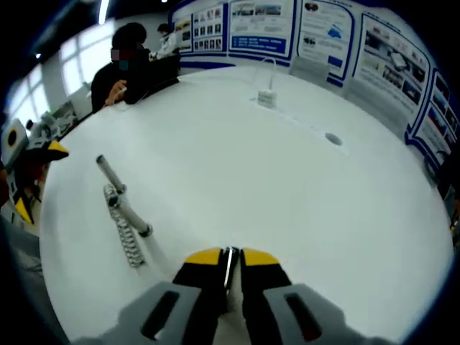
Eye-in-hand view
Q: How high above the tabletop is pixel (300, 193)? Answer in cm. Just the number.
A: 0.0
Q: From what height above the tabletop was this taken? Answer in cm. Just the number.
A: 13.5
